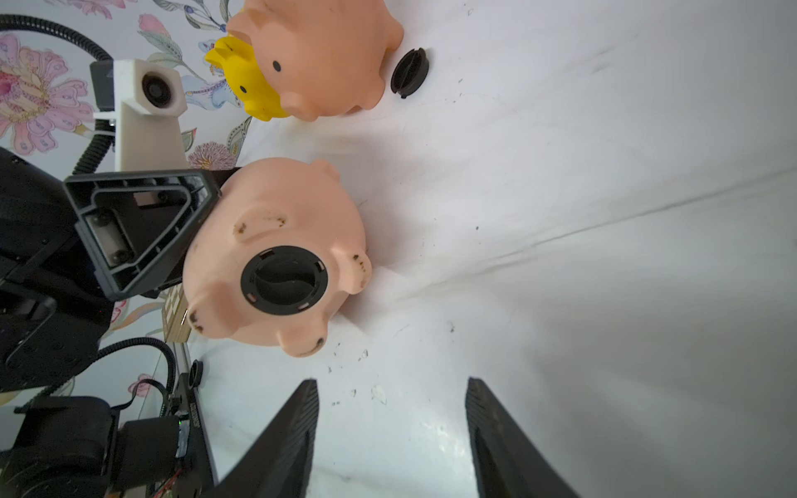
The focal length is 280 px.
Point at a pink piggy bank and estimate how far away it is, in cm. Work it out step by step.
Pixel: (278, 262)
Endpoints: (260, 345), (301, 162)
Span in pixels = sqrt((301 - 260)^2 + (345 - 162)^2) = 188 px
Physical span ≈ 9.9 cm
Depth = focal length * physical span / span in pixels = 280 * 9.9 / 188 = 14.7 cm
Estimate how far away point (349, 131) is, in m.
0.264
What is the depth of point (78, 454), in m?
0.258
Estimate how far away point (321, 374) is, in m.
0.207
